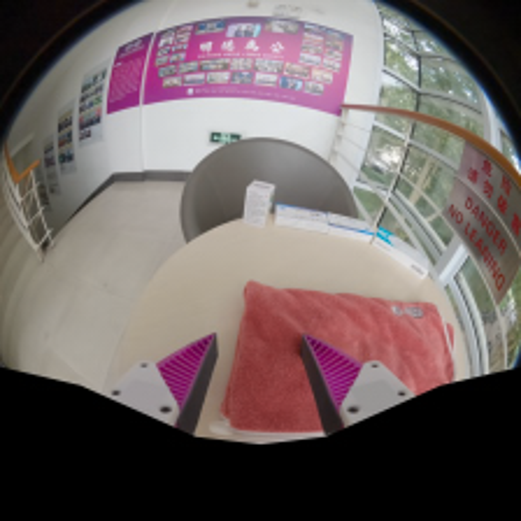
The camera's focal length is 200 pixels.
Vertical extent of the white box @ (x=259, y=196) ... 7 cm
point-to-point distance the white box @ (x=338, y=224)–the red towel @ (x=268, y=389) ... 35 cm
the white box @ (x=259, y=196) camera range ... 34 cm
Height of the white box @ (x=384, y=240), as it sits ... 2 cm
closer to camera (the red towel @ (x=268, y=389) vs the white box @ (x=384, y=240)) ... The red towel
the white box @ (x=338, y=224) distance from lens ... 40 cm
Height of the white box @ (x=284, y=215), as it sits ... 2 cm
